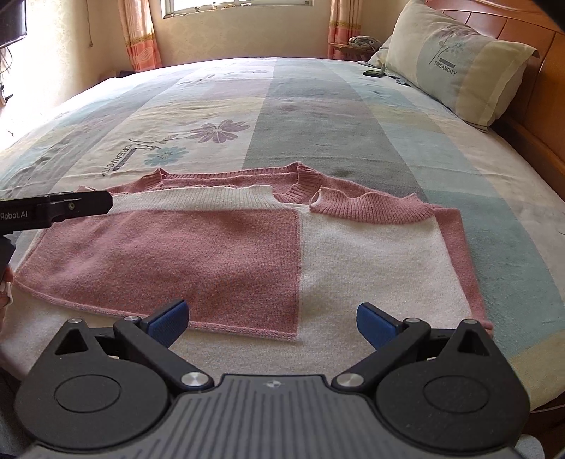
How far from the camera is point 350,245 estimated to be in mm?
218

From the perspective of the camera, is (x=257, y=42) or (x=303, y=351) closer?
(x=303, y=351)

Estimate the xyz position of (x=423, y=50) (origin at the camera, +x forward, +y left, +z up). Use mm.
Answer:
(612, -515, 659)

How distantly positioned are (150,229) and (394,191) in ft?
0.925

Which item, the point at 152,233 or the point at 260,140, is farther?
the point at 260,140

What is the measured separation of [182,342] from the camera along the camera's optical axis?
0.169 metres

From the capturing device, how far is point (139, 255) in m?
0.208

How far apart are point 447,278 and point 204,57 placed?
2.681 metres

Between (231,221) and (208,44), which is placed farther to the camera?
(208,44)

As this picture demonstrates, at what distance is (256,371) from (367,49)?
1.939 m

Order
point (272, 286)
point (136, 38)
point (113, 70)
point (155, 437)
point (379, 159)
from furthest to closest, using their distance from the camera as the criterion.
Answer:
point (113, 70) > point (136, 38) > point (379, 159) > point (272, 286) > point (155, 437)

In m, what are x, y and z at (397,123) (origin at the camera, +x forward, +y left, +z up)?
(0.473, -0.263, 0.252)

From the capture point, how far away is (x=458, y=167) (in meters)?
0.363

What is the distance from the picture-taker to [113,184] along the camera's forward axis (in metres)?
0.337

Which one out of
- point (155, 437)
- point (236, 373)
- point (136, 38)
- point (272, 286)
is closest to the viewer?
point (155, 437)

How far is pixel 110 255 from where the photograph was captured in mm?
209

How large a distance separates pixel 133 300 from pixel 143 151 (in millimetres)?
322

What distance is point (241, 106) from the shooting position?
521 mm

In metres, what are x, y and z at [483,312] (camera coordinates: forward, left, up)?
(0.171, -0.184, -0.062)

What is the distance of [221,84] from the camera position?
687mm

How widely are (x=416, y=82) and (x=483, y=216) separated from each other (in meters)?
0.762

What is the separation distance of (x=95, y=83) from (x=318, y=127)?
2.633m

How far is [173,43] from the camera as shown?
1874 mm
